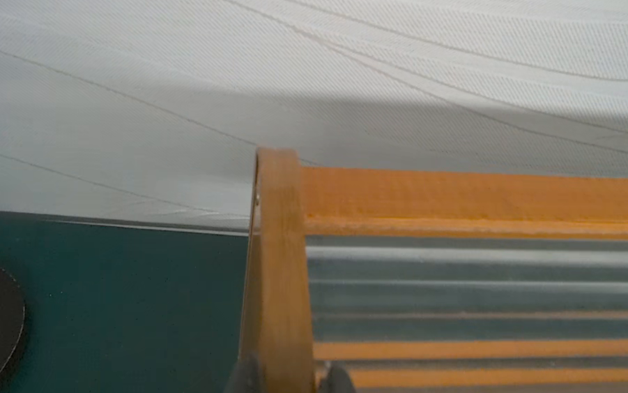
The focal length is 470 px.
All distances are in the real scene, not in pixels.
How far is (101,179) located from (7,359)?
156 mm

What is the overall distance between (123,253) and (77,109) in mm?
136

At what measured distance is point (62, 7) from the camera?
0.31 meters

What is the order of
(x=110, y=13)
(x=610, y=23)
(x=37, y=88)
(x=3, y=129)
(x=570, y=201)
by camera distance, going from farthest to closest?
(x=3, y=129) > (x=37, y=88) > (x=610, y=23) > (x=110, y=13) > (x=570, y=201)

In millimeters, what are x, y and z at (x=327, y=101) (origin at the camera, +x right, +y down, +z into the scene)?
(10, -76, 386)

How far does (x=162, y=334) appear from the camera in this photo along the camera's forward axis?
0.41 meters

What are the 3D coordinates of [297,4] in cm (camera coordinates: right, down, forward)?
(-1.2, -12.8, 31.8)

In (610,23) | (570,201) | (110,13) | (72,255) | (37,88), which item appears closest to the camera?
(570,201)

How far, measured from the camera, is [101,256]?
442 millimetres

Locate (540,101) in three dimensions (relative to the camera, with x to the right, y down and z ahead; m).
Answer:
(0.189, -0.076, 0.395)

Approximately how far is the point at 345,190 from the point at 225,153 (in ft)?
0.96

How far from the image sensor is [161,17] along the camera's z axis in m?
0.32

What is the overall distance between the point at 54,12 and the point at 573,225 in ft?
1.11

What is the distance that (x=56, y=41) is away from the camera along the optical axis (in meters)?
0.33

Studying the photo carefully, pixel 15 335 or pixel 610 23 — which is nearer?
pixel 610 23

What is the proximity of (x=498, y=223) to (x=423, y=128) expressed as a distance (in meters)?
0.27

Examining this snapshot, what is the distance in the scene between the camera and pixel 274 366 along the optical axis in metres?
0.10

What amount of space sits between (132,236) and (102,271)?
42 millimetres

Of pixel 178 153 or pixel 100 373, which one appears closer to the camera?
pixel 100 373

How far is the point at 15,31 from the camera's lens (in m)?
0.32

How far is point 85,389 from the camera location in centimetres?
37.7

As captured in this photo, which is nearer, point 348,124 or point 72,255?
point 348,124

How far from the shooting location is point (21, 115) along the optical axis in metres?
0.38
